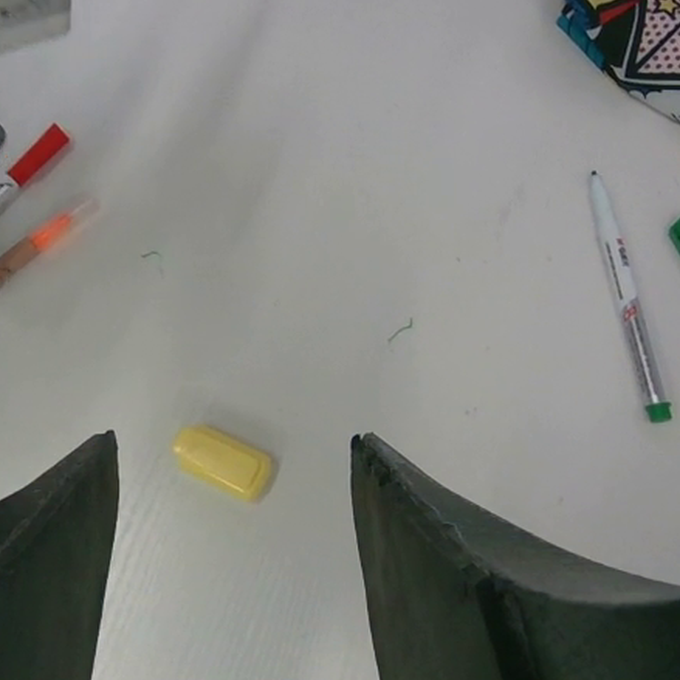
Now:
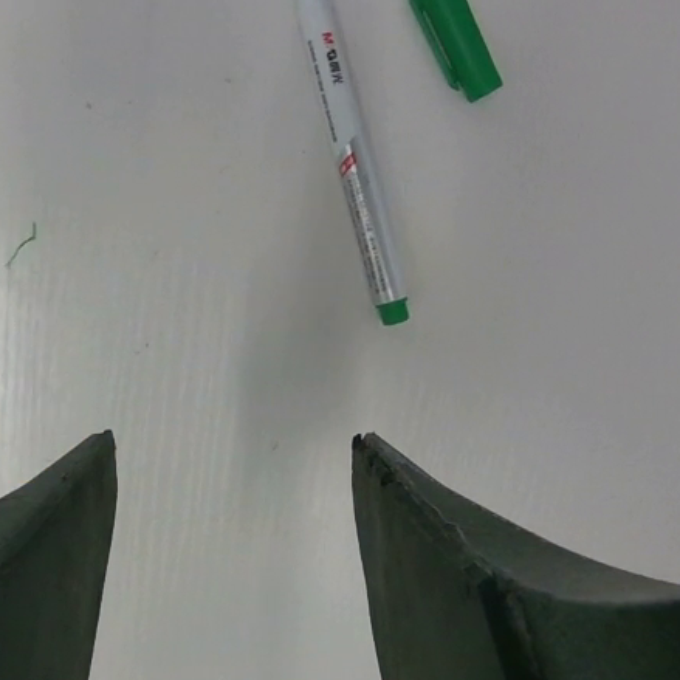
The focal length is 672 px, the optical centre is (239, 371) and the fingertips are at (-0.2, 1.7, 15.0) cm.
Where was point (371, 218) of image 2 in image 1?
[646, 348]
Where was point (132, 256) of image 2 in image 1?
[473, 349]
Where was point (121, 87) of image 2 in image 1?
[480, 252]
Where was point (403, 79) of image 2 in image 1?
[665, 274]
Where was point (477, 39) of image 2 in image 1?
out of view
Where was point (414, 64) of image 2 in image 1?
[673, 268]
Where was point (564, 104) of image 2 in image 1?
out of view
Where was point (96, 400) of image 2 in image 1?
[433, 443]
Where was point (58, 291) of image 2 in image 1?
[419, 363]
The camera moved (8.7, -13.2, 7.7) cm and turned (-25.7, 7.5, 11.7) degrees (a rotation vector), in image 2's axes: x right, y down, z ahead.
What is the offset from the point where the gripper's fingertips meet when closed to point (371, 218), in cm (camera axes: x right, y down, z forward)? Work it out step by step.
Same point in image 1: (646, 348)
Lens distortion: small
Corrected for the turn = (646, 348) rotated by (25.7, -7.5, -11.7) degrees = (538, -51)
Shift in y = -51 − 218 = -269 px
Pixels from centre = -51 − 371 = -422 px
Depth = (focal length × move down − pixels from centre × move ahead) ÷ shift = (672 × (-13.2) − (-422) × 7.7) ÷ (-269) = (-8870.4 − (-3249.4)) ÷ (-269) = -5621 ÷ (-269) = 20.9 cm
Right of the camera = (x − centre x) × depth ÷ focal length = (371 − 239) × 20.9 ÷ 672 = 4.1 cm
Down from the camera = (y − centre y) × depth ÷ focal length = (218 − 371) × 20.9 ÷ 672 = -4.8 cm
From the fingertips = (right, down, depth) − fingertips = (4.1, -4.8, 20.9) − (-0.2, 1.7, 15.0) = (4.3, -6.5, 5.9) cm
Between the fingers? no
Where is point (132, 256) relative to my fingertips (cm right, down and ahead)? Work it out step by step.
Same point in image 1: (473, 349)
Lens distortion: small
Corrected for the turn = (473, 349) rotated by (25.7, -7.5, -11.7) degrees = (360, -17)
Shift in y = -17 − 256 = -273 px
Pixels from centre = -17 − 371 = -388 px
Depth = (focal length × move down − pixels from centre × move ahead) ÷ shift = (672 × (-13.2) − (-388) × 7.7) ÷ (-273) = (-8870.4 − (-2987.6)) ÷ (-273) = -5882.8 ÷ (-273) = 21.5 cm
Right of the camera = (x − centre x) × depth ÷ focal length = (132 − 239) × 21.5 ÷ 672 = -3.4 cm
Down from the camera = (y − centre y) × depth ÷ focal length = (256 − 371) × 21.5 ÷ 672 = -3.7 cm
From the fingertips = (right, down, depth) − fingertips = (-3.4, -3.7, 21.5) − (-0.2, 1.7, 15.0) = (-3.2, -5.4, 6.5) cm
Between the fingers? no
